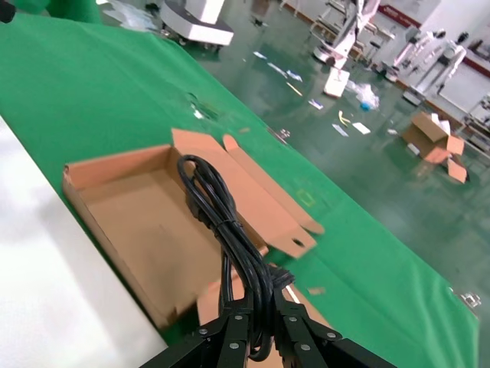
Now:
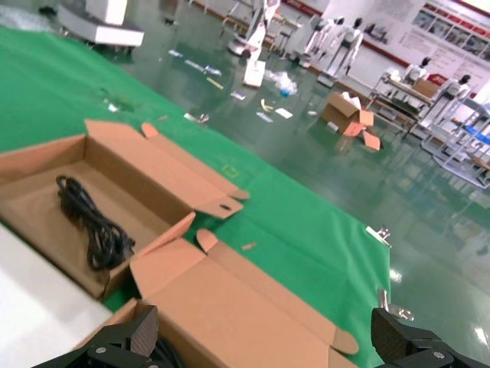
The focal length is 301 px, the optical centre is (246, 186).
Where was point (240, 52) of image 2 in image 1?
[324, 59]
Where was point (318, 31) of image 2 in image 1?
[413, 43]
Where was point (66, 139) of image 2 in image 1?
[152, 149]
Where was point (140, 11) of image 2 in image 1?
[233, 11]
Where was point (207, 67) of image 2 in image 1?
[288, 72]
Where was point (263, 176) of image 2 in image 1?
[340, 208]
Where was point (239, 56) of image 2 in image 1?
[322, 63]
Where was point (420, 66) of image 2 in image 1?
out of view
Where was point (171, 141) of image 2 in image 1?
[249, 156]
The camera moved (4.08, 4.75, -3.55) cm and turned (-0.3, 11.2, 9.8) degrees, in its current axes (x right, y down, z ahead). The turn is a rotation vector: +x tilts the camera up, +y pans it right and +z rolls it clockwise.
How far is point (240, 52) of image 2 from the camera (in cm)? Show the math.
Match in image 1: (324, 59)
Lens distortion: small
Without the rotation = (324, 59) rotated by (0.3, -11.2, -9.8) degrees = (242, 54)
Disparity in x = 242 - 240 = 2 px, too small to triangulate
Depth: about 540.3 cm
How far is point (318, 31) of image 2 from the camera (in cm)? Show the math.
Match in image 1: (413, 43)
Lens distortion: small
Without the rotation = (413, 43) rotated by (0.3, -11.2, -9.8) degrees = (319, 32)
Disparity in x = 319 - 318 = 1 px, too small to triangulate
Depth: about 709.0 cm
